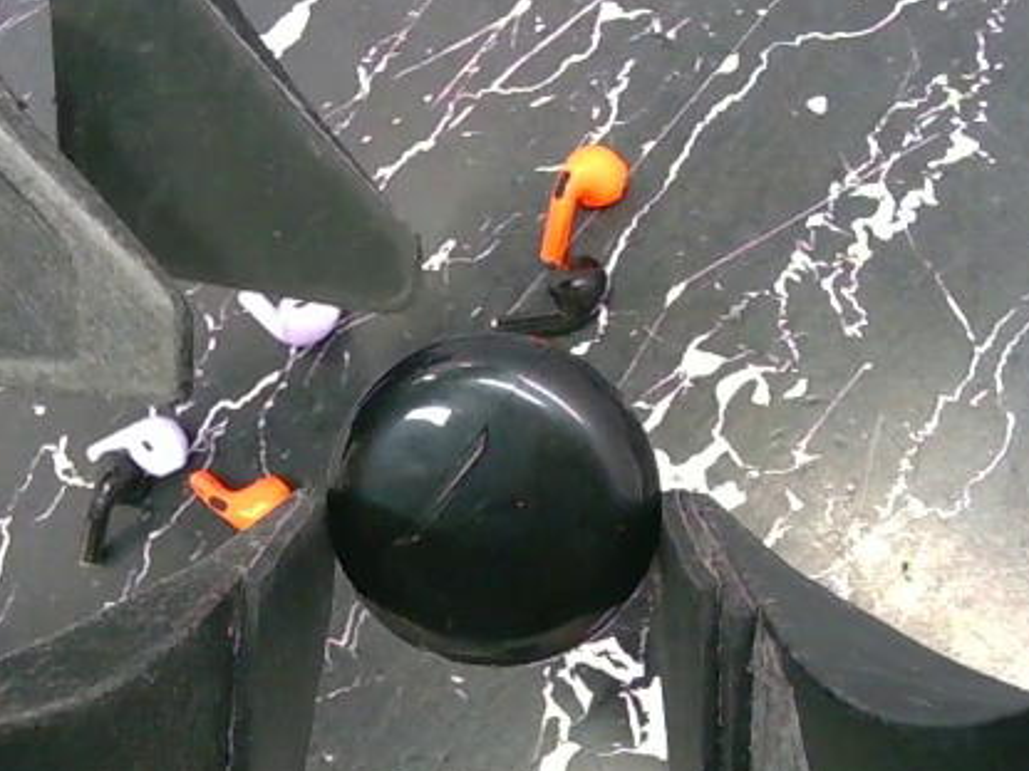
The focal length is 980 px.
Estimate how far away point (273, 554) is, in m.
0.112
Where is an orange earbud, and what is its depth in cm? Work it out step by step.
Location: (591, 179)
Edge pixels: (540, 243), (616, 151)
Apparent size = sqrt((616 - 540)^2 + (243 - 151)^2) = 119 px
Actual size ≈ 3.0 cm
Distance = focal length * actual size / apparent size = 980 * 3.0 / 119 = 24.7 cm
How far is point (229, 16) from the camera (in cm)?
17.8
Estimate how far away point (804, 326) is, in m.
0.236
